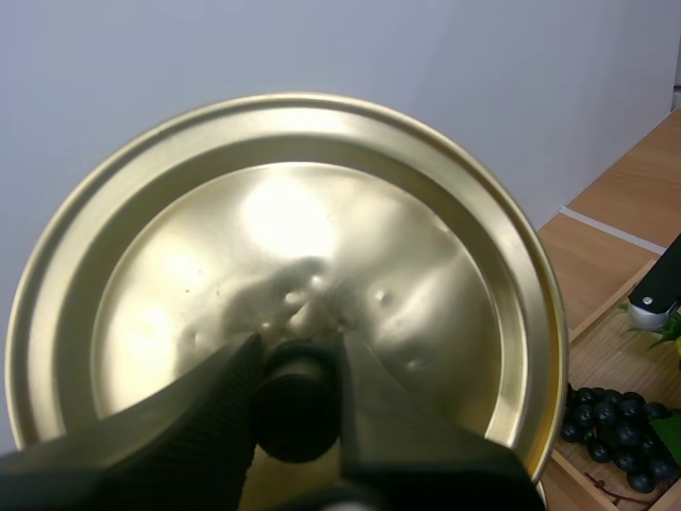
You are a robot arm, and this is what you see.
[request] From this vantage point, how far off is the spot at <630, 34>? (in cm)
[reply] approximately 53.2 centimeters
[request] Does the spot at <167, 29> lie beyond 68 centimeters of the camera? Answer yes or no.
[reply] no
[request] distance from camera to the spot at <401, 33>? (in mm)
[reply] approximately 368 millimeters
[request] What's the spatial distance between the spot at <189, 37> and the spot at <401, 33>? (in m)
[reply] approximately 0.183 meters
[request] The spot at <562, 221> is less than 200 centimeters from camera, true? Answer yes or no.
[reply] yes
